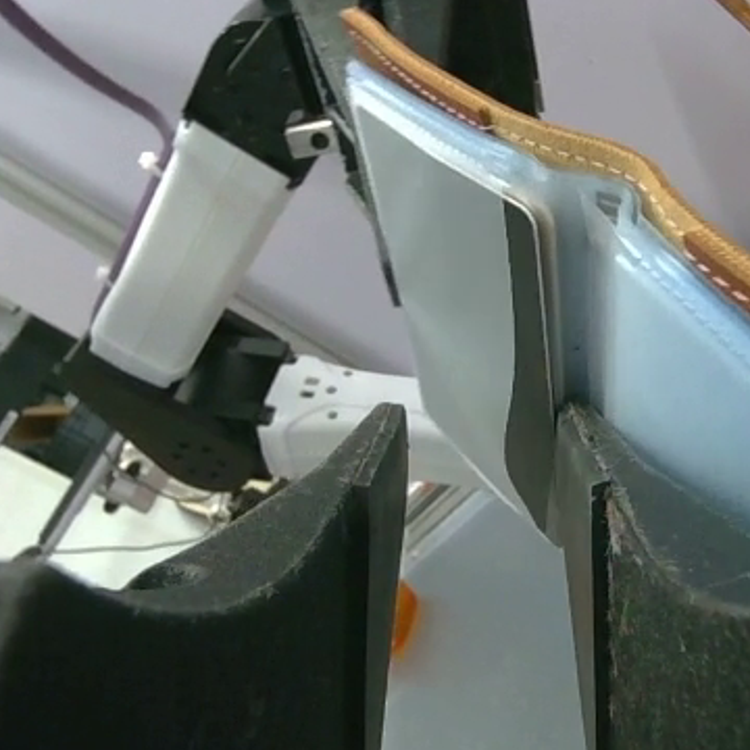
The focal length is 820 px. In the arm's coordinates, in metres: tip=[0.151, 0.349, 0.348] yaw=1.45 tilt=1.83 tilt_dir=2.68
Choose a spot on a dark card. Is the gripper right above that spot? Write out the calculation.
Dark card: at (451, 301)
Going straight down, the gripper lands: right of the image
Offset right in the image ≈ 0.009 m (as if seen from straight overhead; perspective puts the point's pixel left of the landing spot)
Offset up in the image ≈ 0.016 m
Image right, in the arm's axes = (cos(yaw), sin(yaw)) = (cos(1.45), sin(1.45)) = (0.121, 0.993)
Image up, in the arm's axes = (-sin(yaw), cos(yaw)) = (-0.993, 0.121)
Move = offset right · image right + offset up · image up = 0.009 · (0.121, 0.993) + 0.016 · (-0.993, 0.121) = (-0.015, 0.011) m
New position = tip + move = (0.151, 0.349) + (-0.015, 0.011) = (0.136, 0.360) m
Length of the move = √((-0.015)² + 0.011²) = 0.019 m
Lined up (within 0.02 m)? 0.019 < 0.02, so yes
